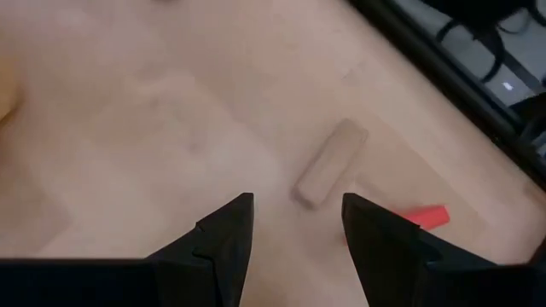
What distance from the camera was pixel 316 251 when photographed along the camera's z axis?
21.1 centimetres

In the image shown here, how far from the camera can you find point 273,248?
0.208 meters

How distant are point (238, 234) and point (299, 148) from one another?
0.512 feet

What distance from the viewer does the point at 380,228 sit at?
7.5 cm

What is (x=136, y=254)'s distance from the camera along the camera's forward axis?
0.648ft

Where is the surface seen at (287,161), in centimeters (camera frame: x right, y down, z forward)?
(1.0, 0.6, 22.3)

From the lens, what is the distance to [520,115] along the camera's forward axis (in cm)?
24.1

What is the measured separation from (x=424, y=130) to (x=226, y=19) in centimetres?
20.1

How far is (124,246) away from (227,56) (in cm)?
17.0

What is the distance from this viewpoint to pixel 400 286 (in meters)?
0.067

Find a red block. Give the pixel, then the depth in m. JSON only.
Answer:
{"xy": [423, 217], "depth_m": 0.205}

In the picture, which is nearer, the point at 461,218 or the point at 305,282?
the point at 305,282

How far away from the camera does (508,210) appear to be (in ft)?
0.768

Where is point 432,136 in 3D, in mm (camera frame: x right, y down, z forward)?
(140, -16, 241)

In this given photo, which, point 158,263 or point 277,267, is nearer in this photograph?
point 158,263

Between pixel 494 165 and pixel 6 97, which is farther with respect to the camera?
pixel 494 165

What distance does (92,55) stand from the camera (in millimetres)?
223

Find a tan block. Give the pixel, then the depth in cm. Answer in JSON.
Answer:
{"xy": [331, 162], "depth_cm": 22.4}

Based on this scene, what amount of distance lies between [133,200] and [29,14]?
7.05 inches
